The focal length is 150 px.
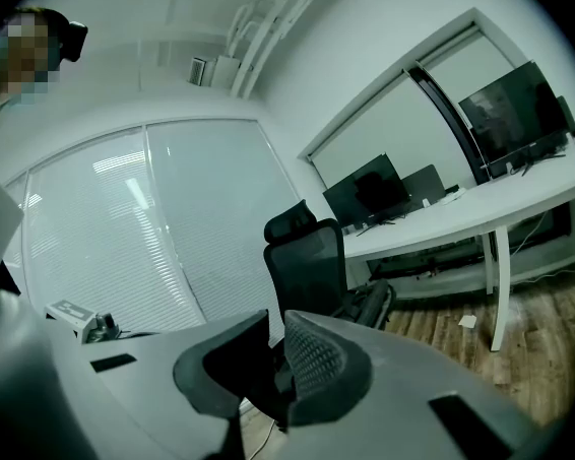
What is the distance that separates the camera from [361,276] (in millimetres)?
1611

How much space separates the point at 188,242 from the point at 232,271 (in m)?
0.36

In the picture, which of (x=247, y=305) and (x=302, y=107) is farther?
(x=302, y=107)

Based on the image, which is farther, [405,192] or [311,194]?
[311,194]

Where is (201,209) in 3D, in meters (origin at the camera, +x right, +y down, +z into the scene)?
(-0.617, -0.150, 1.015)

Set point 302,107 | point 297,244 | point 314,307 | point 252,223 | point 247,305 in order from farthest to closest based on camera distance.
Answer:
point 302,107 → point 252,223 → point 247,305 → point 297,244 → point 314,307

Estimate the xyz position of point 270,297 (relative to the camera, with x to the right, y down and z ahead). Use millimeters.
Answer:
(-121, 501, 1091)

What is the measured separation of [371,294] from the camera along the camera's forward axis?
0.35 metres

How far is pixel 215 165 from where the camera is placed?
1181 millimetres

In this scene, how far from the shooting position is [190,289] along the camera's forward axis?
818mm

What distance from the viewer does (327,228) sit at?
0.76m

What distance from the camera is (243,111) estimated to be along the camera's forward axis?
1560mm

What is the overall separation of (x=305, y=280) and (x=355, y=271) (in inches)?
38.44

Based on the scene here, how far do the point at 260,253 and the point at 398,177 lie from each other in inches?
44.56

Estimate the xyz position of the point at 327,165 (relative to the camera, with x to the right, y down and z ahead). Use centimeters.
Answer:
(46.1, -73.9, 167.2)

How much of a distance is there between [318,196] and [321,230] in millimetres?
1017

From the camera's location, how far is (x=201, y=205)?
1022 millimetres

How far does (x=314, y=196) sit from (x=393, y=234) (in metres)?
1.00

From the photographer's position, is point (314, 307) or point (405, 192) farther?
point (405, 192)

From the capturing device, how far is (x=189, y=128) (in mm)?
1136

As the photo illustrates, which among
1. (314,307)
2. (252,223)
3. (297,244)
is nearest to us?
(314,307)

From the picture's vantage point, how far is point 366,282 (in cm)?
165.0

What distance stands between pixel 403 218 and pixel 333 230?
2.218 ft
